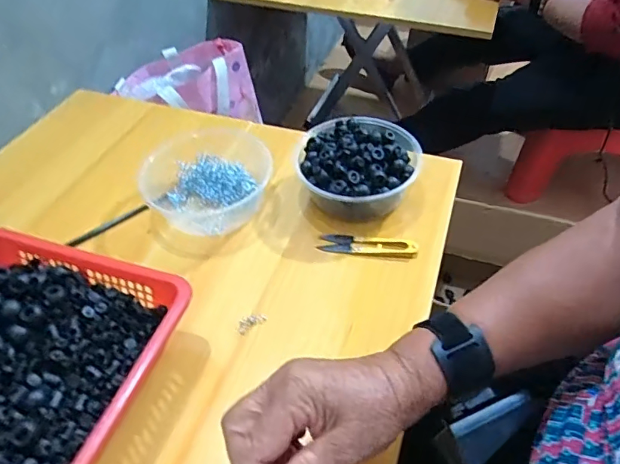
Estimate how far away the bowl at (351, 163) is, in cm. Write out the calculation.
Edge pixels: (295, 165), (419, 165)
Physical span ≈ 14.4 cm
Span in the image = 419 - 295 = 124 px
Focal length ≈ 480 px
Distance = focal length · physical span / span in the image = 480 · 14.4 / 124 = 55.7 cm
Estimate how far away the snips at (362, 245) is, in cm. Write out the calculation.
Edge pixels: (321, 242), (417, 250)
Physical span ≈ 10.5 cm
Span in the image = √((417 - 321)² + (250 - 242)²) = 96 px
Distance = focal length · physical span / span in the image = 480 · 10.5 / 96 = 52.5 cm
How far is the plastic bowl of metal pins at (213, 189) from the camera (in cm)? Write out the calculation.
Edge pixels: (137, 178), (270, 178)
Physical span ≈ 15.6 cm
Span in the image = 270 - 137 = 133 px
Distance = focal length · physical span / span in the image = 480 · 15.6 / 133 = 56.3 cm
